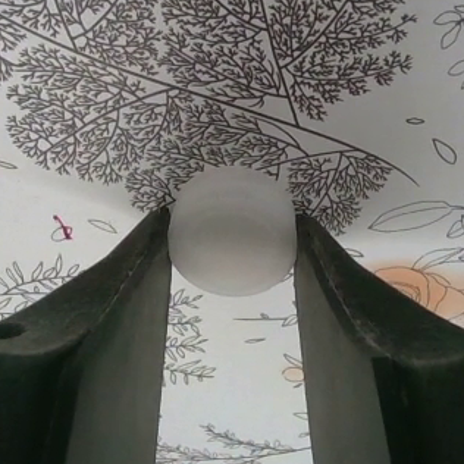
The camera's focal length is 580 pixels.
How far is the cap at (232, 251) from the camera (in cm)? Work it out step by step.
Physical size ≈ 3.2 cm
Endpoints: (232, 168), (232, 297)
Size in the image = 297 - 168 = 129 px
Distance from the camera = focal length × physical size / size in the image = 580 × 3.2 / 129 = 14.4 cm
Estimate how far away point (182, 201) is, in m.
0.137
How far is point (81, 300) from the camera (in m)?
0.088
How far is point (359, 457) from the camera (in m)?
0.069
